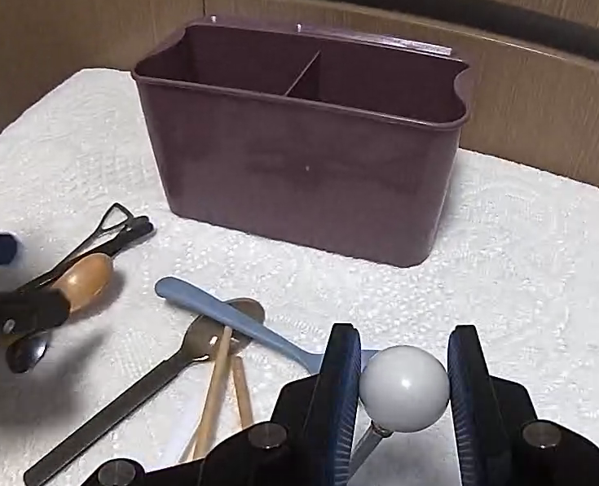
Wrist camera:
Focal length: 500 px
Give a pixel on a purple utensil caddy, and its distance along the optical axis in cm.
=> [310, 177], 26.6 cm
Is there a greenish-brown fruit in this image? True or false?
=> False
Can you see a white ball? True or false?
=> True
